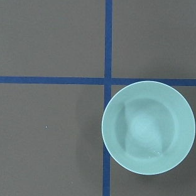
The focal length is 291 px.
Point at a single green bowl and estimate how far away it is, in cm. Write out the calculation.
Location: (148, 127)
Opposite edges: (133, 83), (163, 172)
Apparent span = √((163 - 133)² + (172 - 83)²) = 94 px
Actual span ≈ 12.1 cm
Distance from the camera = focal length × actual span / apparent span = 291 × 12.1 / 94 = 37.5 cm
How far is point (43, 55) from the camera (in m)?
0.425
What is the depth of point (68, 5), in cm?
43.2
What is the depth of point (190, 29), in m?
0.432
